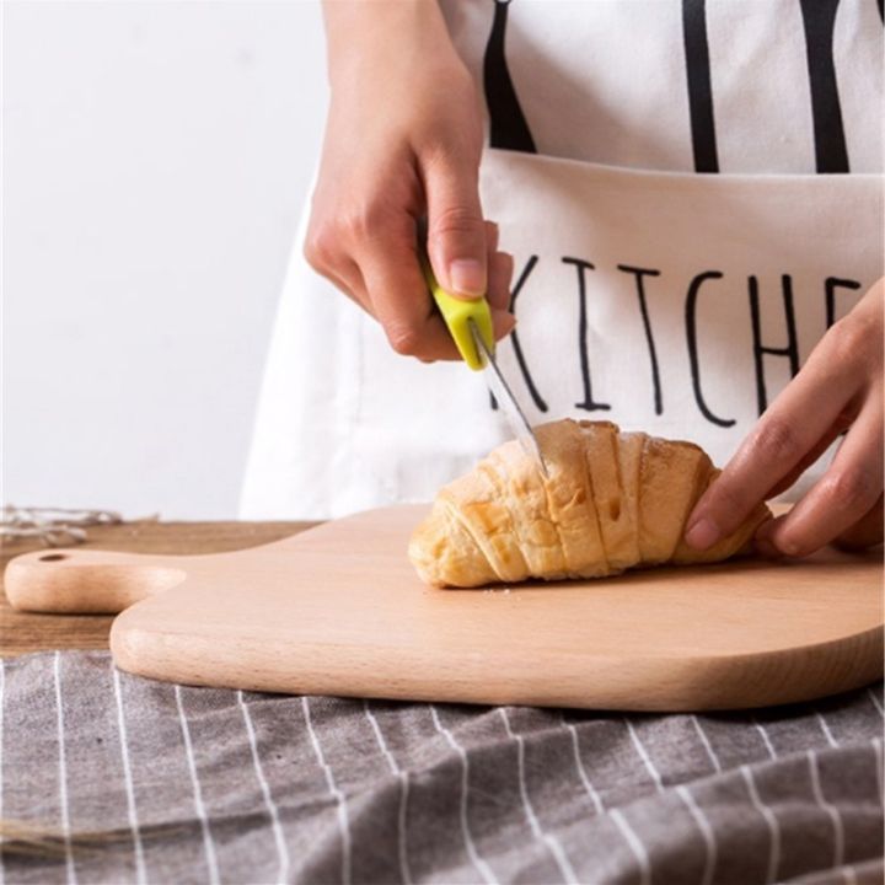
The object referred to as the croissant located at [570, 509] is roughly 4.8 in long.
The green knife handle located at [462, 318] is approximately 0.6 in in width.
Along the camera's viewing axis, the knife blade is 34.6 in out.
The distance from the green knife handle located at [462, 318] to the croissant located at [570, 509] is 3.2 in.
